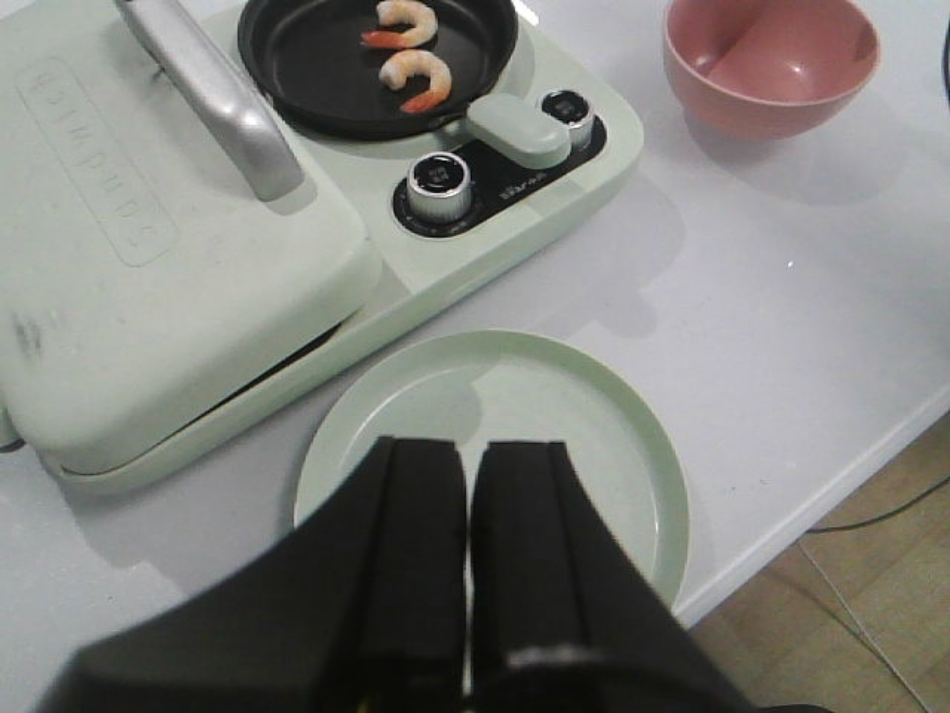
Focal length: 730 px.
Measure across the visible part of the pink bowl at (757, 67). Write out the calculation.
Real span ~ 12.4 cm
Opposite edges: (665, 69), (875, 69)
Apparent span = 875 - 665 = 210 px
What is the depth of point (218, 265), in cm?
31.2
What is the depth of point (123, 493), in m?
0.367
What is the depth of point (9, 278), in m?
0.315
